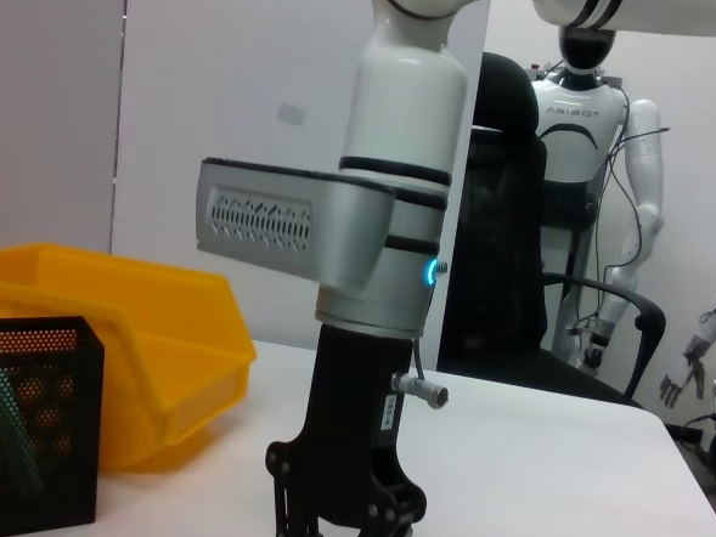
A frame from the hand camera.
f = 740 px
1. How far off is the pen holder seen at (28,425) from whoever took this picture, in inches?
~16.2in
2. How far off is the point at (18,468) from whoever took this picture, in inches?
~16.3in
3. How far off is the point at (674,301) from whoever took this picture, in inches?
~104.6in
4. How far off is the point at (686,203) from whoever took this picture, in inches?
~102.3in
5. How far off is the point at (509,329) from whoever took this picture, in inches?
~78.7in
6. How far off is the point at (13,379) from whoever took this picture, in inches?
~15.9in
